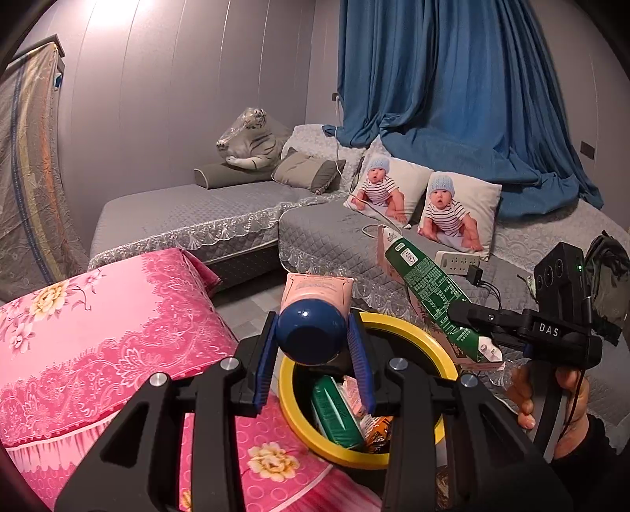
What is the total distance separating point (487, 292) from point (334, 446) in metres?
0.762

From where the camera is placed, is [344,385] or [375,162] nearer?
[344,385]

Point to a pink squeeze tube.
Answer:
(321, 290)

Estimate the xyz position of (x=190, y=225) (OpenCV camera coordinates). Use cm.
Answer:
(-55.1, -13.3, 96.3)

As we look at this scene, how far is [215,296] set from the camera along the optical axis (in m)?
1.232

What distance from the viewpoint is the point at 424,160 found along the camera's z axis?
121.0 centimetres

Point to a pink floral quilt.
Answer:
(99, 315)

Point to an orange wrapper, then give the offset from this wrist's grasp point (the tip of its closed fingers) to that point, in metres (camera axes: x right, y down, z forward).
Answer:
(378,429), offset (0.112, 0.272, 0.207)

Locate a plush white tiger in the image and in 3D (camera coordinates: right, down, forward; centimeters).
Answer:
(252,138), at (-49.6, -92.7, 170.8)

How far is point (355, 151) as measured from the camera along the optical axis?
5.084 ft

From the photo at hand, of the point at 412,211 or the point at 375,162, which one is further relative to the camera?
the point at 375,162

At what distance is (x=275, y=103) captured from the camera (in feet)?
6.346

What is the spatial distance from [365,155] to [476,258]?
1.018 metres

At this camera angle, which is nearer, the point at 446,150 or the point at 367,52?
the point at 446,150

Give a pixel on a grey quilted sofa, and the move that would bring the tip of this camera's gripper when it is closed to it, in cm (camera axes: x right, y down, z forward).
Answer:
[197,217], offset (-56.4, -22.1, 92.2)

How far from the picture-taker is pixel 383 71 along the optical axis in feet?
4.567

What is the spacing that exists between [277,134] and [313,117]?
21.29 inches

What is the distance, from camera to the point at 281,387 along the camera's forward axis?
0.281 m

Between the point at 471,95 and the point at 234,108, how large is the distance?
1.814 m

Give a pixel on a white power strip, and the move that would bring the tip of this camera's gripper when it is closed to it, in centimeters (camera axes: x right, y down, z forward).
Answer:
[457, 260], offset (49.7, -1.9, 61.6)

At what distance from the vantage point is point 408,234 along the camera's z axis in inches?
42.24

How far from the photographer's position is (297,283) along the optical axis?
12.8 cm

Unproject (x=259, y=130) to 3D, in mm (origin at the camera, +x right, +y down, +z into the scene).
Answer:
(-442, -984, 1692)
